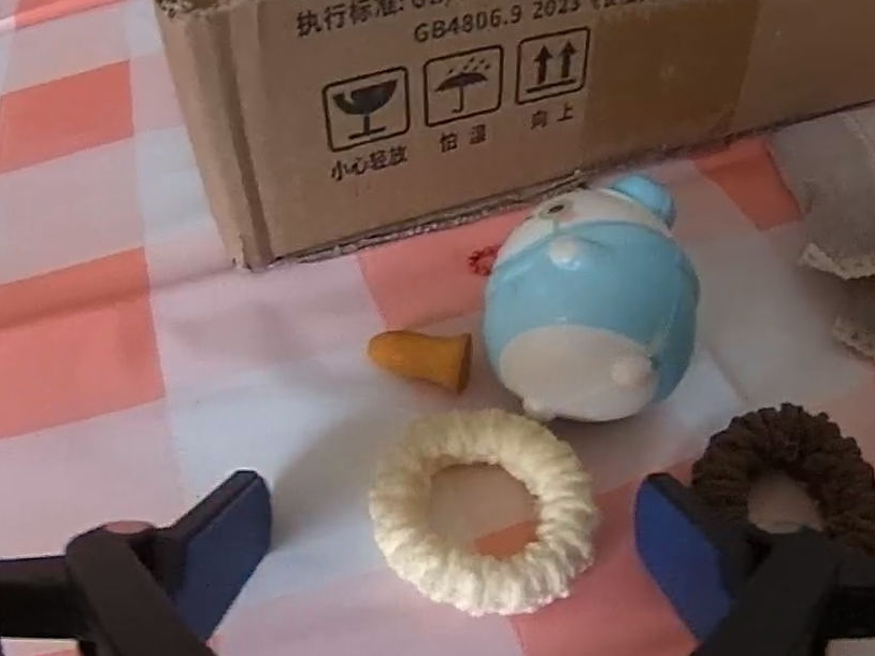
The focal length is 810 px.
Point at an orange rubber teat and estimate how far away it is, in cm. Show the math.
Location: (424, 359)
Opposite edges: (367, 358), (470, 362)
Size in the image = √((470 - 367)² + (362 - 358)²) = 103 px
Actual size ≈ 2.4 cm
Distance from the camera = focal length × actual size / size in the image = 810 × 2.4 / 103 = 18.9 cm
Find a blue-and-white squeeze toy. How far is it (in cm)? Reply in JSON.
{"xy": [588, 311], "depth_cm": 14.6}
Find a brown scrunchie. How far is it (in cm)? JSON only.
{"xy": [792, 469], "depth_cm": 15.0}
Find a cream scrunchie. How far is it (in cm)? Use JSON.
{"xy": [481, 512], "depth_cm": 15.4}
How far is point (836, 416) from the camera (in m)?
0.172
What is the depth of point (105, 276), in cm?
20.2
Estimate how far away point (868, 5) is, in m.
0.217
